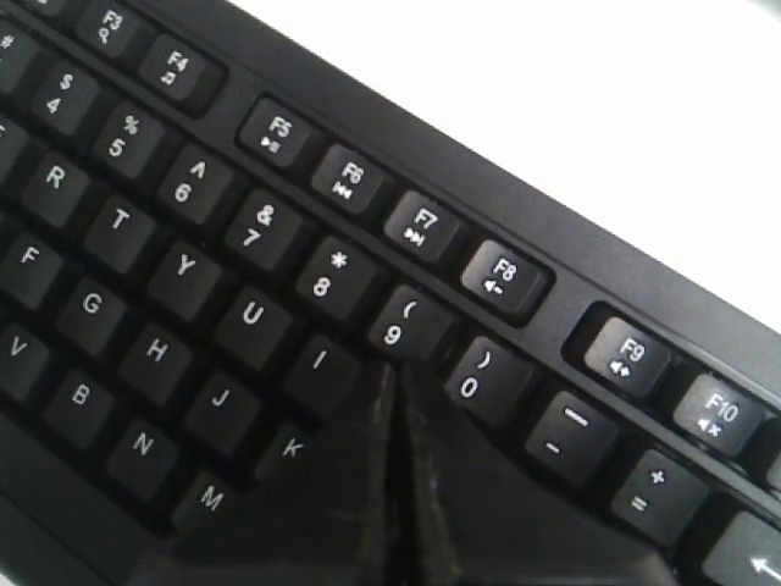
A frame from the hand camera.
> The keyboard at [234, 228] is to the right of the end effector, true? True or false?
False
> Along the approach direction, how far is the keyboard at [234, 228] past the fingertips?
About 27 mm.
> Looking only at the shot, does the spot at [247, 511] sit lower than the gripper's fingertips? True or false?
True.
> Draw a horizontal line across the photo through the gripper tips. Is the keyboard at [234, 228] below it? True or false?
False.
